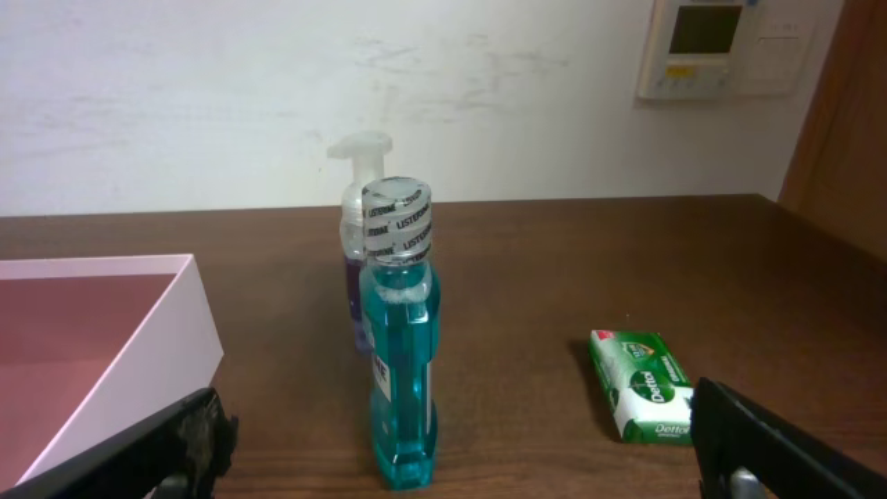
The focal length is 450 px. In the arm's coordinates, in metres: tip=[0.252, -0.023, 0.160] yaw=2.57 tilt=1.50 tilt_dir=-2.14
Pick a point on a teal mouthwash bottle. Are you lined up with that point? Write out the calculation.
Teal mouthwash bottle: pixel (398, 277)
Going straight down, the gripper lands: below the picture
Error right in the picture ≈ -0.018 m
Error up in the picture ≈ 0.106 m
Picture right, in the arm's axes = (cos(yaw), sin(yaw)) = (cos(2.57), sin(2.57)) = (-0.841, 0.541)
Picture up, in the arm's axes = (-sin(yaw), cos(yaw)) = (-0.541, -0.841)
Move = error right × picture right + error up × picture up = -0.018 × (-0.841, 0.541) + 0.106 × (-0.541, -0.841) = (-0.042, -0.099) m
Target = tip + move = (0.252, -0.023) + (-0.042, -0.099) = (0.210, -0.122) m
Distance to move = √((-0.042)² + (-0.099)²) = 0.108 m
Lined up (within 0.02 m)? 0.108 ≥ 0.02, so no
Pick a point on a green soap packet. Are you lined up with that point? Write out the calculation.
Green soap packet: pixel (647, 388)
Going straight down, the gripper lands: below the picture
Error right in the picture ≈ 0.135 m
Error up in the picture ≈ 0.145 m
Picture right, in the arm's axes = (cos(yaw), sin(yaw)) = (cos(2.57), sin(2.57)) = (-0.841, 0.541)
Picture up, in the arm's axes = (-sin(yaw), cos(yaw)) = (-0.541, -0.841)
Move = error right × picture right + error up × picture up = 0.135 × (-0.841, 0.541) + 0.145 × (-0.541, -0.841) = (-0.192, -0.049) m
Target = tip + move = (0.252, -0.023) + (-0.192, -0.049) = (0.060, -0.072) m
Distance to move = √((-0.192)² + (-0.049)²) = 0.198 m
Lined up (within 0.02 m)? 0.198 ≥ 0.02, so no
